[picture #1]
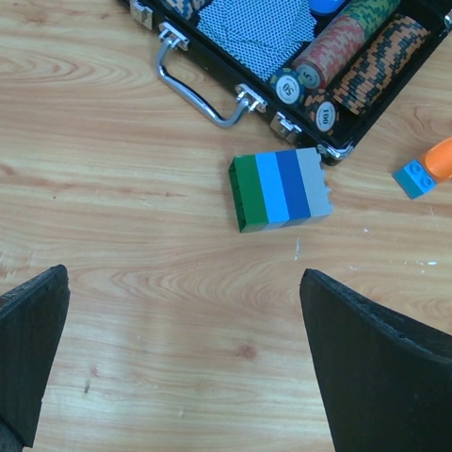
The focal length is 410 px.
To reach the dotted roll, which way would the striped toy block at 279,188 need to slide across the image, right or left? right
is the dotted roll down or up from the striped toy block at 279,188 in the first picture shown up
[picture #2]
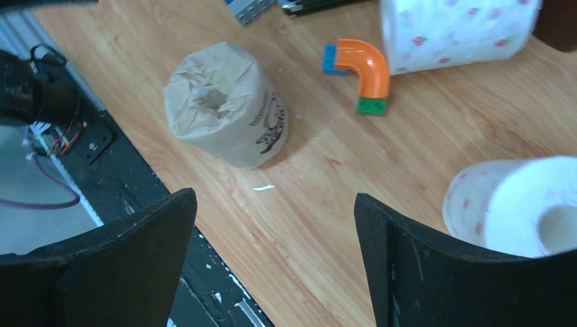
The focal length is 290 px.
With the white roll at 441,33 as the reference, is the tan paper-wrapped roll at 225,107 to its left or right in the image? left
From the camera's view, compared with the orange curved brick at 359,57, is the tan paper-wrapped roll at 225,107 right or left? left
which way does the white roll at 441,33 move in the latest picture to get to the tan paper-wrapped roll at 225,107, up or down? down
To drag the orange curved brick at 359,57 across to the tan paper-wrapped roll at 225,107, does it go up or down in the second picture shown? down
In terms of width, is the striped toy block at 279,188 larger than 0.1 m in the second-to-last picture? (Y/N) N
